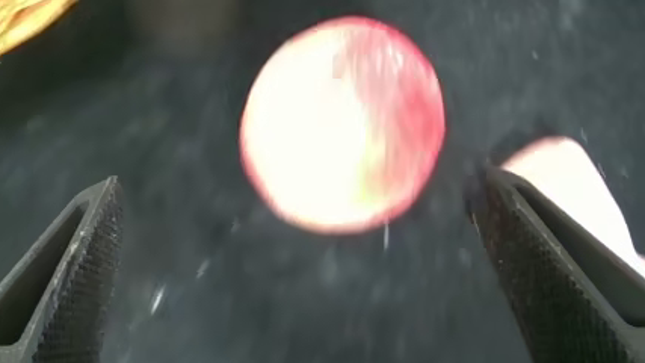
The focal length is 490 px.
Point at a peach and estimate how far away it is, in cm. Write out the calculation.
Location: (343, 124)
Edge pixels: (254, 81), (431, 170)
Size in pixels = √((431 − 254)² + (170 − 81)²) = 198 px
Physical size ≈ 6.6 cm
Depth = focal length × physical size / size in pixels = 490 × 6.6 / 198 = 16.3 cm
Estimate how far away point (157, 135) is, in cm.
19.5
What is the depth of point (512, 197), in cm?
10.5
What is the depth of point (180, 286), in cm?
20.0
